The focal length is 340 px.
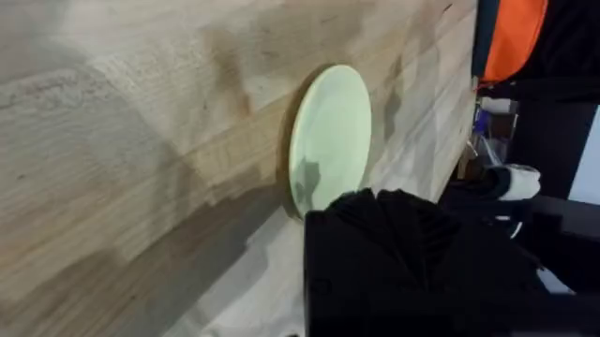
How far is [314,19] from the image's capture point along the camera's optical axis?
20.6 centimetres

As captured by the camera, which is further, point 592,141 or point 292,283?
point 592,141

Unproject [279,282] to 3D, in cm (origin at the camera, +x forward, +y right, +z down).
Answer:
(22.9, -1.2, 7.4)

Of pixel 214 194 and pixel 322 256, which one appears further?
pixel 214 194

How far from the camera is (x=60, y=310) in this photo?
0.376ft

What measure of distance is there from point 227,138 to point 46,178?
0.076m

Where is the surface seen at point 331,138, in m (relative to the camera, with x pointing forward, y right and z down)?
(0.248, 0.025, -0.025)

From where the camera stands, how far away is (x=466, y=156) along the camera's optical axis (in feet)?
6.262

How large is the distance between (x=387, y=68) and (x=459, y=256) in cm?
22.1

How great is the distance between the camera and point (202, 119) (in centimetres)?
15.0

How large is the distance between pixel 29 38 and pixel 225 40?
7.5cm

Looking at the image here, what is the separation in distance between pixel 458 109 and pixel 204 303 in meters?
0.627

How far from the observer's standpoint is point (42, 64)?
99 mm

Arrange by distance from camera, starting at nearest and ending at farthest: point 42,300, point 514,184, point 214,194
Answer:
point 42,300 < point 214,194 < point 514,184

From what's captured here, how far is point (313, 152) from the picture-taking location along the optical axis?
0.757ft

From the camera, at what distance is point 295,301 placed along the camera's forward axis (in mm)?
253

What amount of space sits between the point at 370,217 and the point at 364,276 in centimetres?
4.1

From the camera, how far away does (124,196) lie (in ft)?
0.414

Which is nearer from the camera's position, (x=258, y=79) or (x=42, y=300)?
(x=42, y=300)

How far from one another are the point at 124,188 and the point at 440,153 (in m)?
0.559

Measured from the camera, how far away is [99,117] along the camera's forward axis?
0.114m

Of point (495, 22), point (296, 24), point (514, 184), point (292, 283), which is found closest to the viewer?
point (296, 24)

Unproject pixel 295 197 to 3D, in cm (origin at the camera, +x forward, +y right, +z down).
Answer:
(21.3, -0.1, 1.6)
